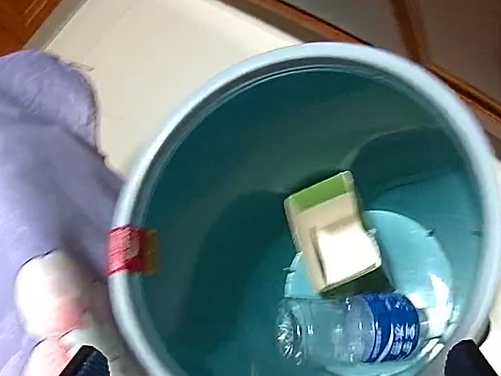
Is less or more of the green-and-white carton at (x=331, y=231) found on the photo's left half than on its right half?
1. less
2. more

1

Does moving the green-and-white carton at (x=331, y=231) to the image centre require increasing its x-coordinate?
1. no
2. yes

1

